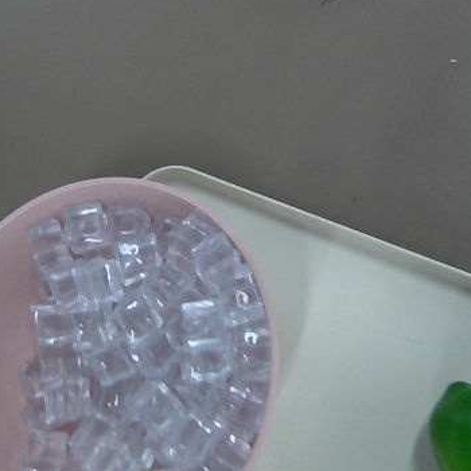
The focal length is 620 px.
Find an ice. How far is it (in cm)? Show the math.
Pixel: (85, 222)
Endpoints: (79, 203), (92, 253)
Apparent size = sqrt((92 - 79)^2 + (253 - 203)^2) = 52 px
Actual size ≈ 3.0 cm
Depth = focal length * actual size / apparent size = 620 * 3.0 / 52 = 35.8 cm
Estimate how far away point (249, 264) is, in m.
0.322
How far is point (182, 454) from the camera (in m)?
0.326
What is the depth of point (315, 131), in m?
0.445
